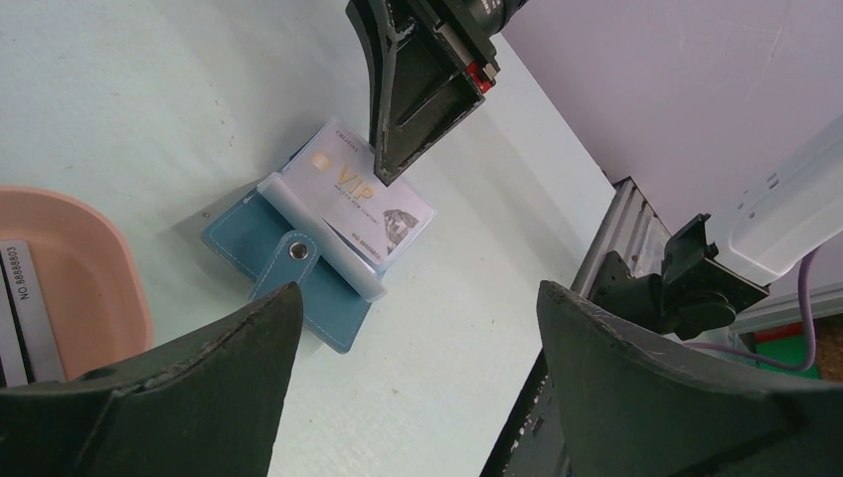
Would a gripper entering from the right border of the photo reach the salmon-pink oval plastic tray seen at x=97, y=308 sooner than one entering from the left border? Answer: no
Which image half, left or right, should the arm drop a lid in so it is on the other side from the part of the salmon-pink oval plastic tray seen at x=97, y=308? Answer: right
